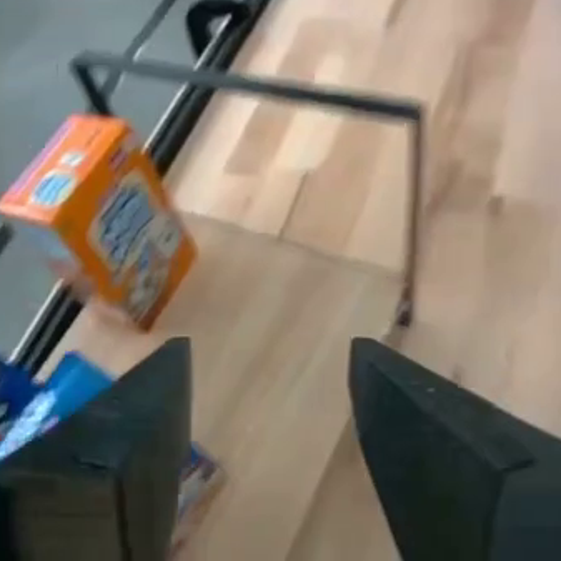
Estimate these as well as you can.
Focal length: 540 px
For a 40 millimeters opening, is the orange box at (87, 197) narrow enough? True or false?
False.
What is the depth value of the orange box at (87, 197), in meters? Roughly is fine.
Approximately 0.27 meters.
